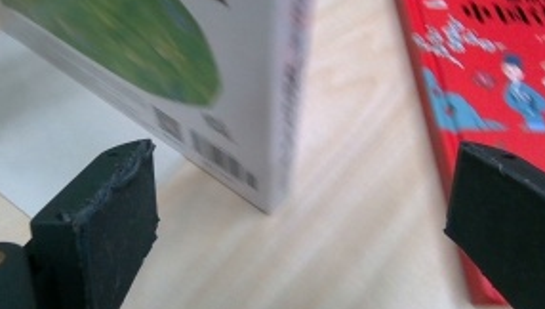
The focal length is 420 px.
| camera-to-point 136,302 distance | 5.5 inches |
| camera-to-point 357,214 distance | 6.4 inches |
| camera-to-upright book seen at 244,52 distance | 3.9 inches |
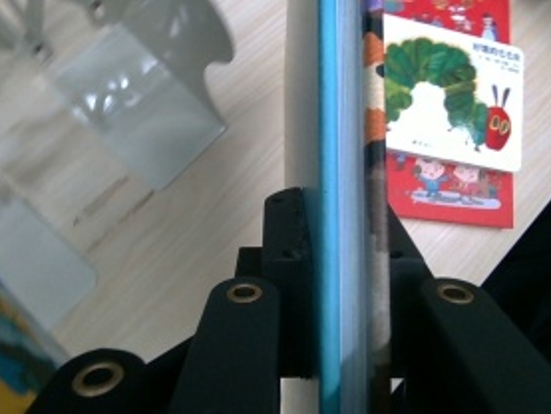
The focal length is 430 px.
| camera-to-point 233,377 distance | 2.2 inches |
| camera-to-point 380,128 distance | 2.8 inches |
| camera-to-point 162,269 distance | 14.1 inches |
